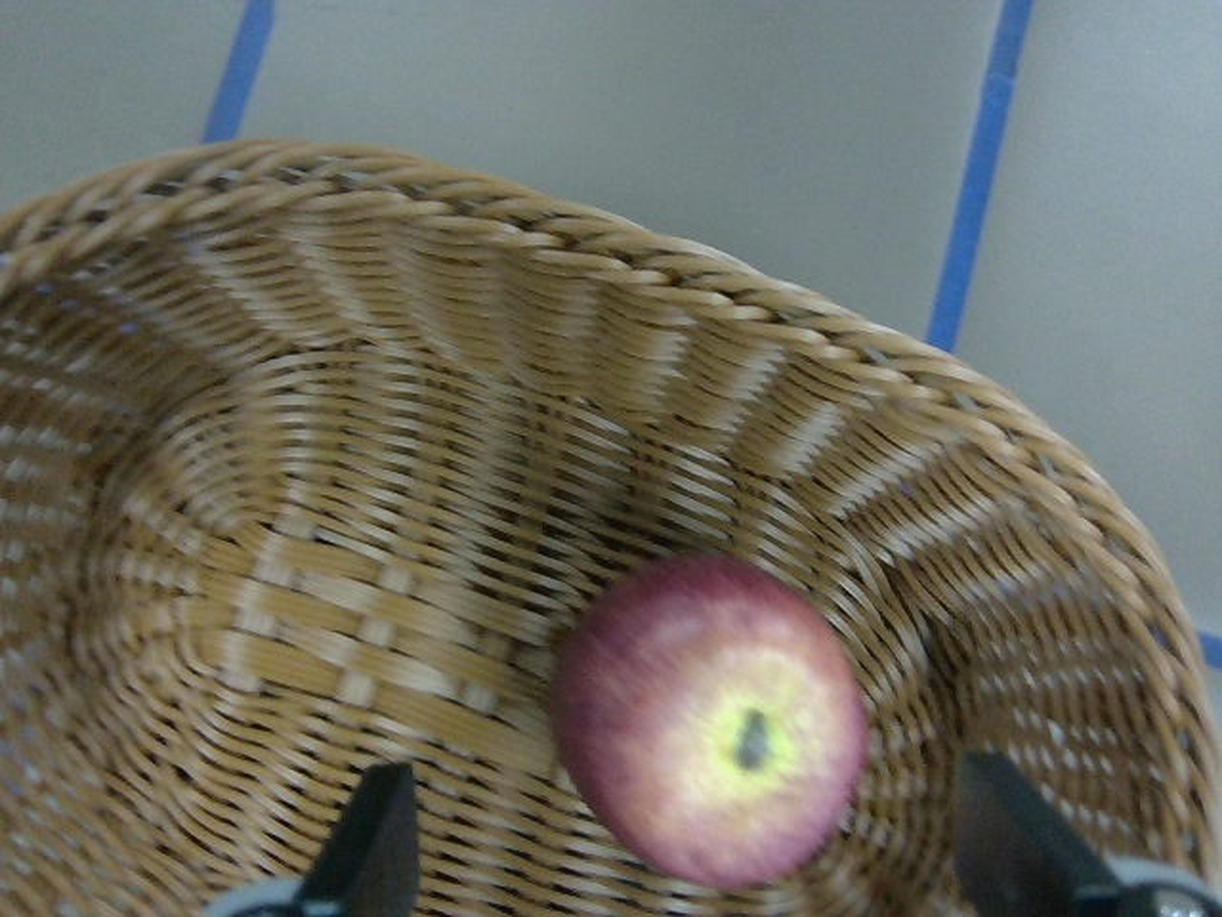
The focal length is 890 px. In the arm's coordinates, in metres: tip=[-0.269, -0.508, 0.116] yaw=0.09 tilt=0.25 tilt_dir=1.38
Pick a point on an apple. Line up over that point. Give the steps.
Apple: pixel (711, 726)
Going straight down, the gripper lands at: (653, 732)
Gap right in the picture ≈ 0.013 m
Gap up in the picture ≈ 0.001 m
Picture right, in the arm's axes = (cos(yaw), sin(yaw)) = (cos(0.09), sin(0.09)) = (0.996, 0.090)
Picture up, in the arm's axes = (-sin(yaw), cos(yaw)) = (-0.090, 0.996)
Move = gap right × picture right + gap up × picture up = 0.013 × (0.996, 0.090) + 0.001 × (-0.090, 0.996) = (0.013, 0.002) m
New position = tip + move = (-0.269, -0.508) + (0.013, 0.002) = (-0.256, -0.506) m
Length of the move = √(0.013² + 0.002²) = 0.013 m
Lined up before moving (within 0.02 m)? 0.013 < 0.02, so yes
